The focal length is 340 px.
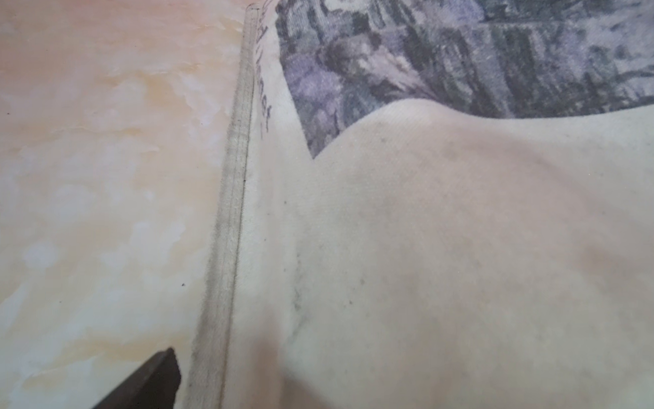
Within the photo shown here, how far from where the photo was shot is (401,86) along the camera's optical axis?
0.452ft

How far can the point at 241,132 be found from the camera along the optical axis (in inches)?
8.98

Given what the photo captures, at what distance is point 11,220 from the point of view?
0.593ft

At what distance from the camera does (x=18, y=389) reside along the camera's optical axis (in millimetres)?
140

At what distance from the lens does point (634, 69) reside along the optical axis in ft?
0.414

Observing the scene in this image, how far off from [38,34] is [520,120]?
36.0cm

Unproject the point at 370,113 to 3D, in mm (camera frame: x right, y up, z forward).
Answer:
(18, 35, 135)

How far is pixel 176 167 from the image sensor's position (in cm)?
20.8

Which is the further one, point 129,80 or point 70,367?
point 129,80

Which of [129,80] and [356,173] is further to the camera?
[129,80]

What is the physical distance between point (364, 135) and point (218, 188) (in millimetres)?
107

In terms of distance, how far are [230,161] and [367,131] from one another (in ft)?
0.368

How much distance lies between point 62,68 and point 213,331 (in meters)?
0.231

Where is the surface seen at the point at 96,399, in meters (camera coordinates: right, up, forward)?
(-0.091, -0.071, 0.140)

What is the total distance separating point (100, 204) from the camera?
189mm

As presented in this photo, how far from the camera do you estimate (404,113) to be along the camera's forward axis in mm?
129

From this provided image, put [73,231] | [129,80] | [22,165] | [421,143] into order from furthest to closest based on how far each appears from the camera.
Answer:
[129,80], [22,165], [73,231], [421,143]

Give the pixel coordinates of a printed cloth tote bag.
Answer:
(476, 256)
